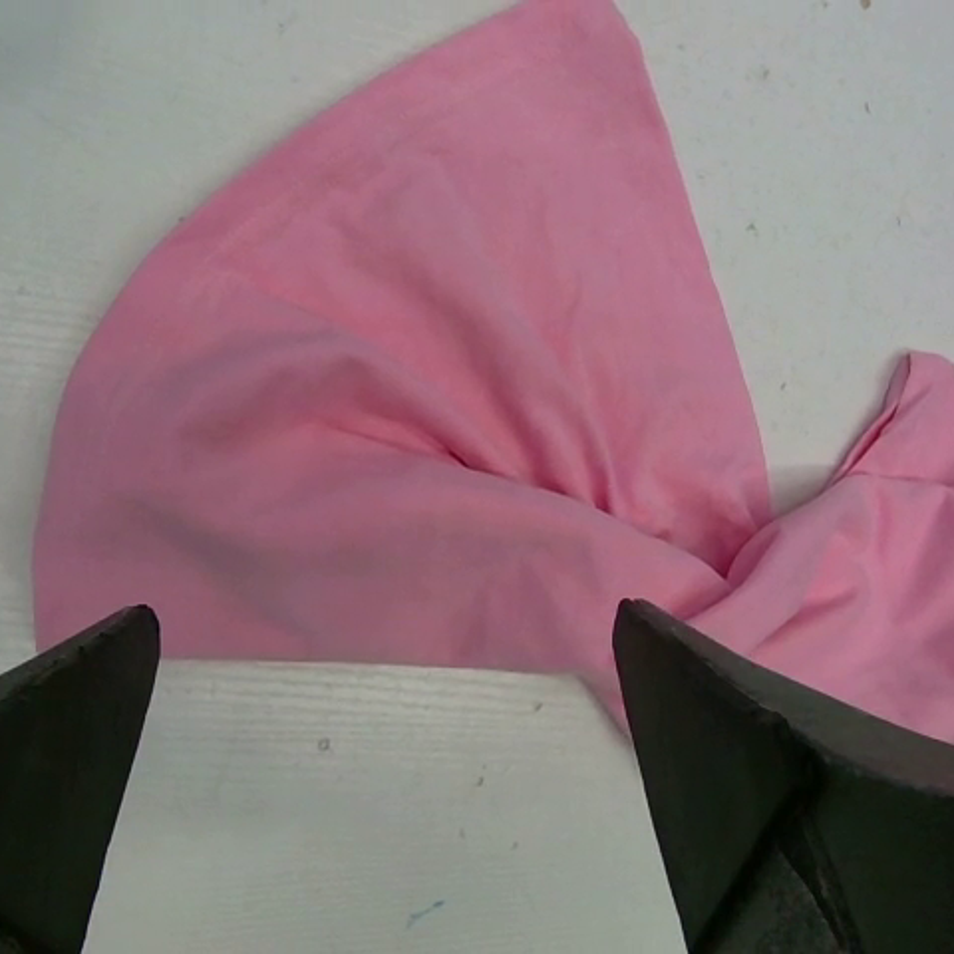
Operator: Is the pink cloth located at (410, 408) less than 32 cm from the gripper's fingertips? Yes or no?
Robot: yes
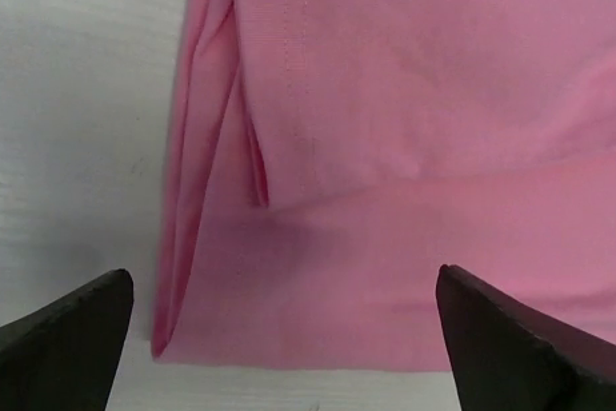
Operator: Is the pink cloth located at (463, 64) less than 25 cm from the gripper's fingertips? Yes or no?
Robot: yes
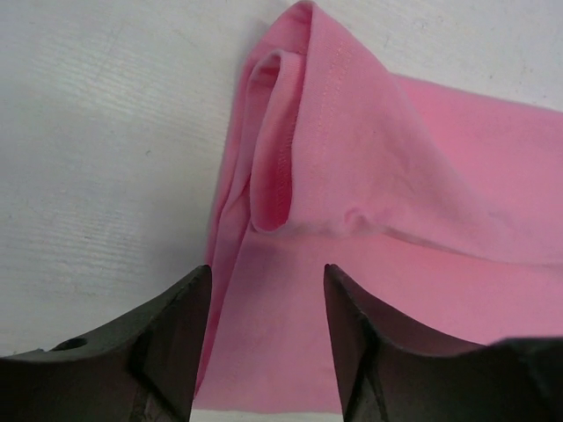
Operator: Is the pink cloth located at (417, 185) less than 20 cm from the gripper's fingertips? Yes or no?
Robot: yes
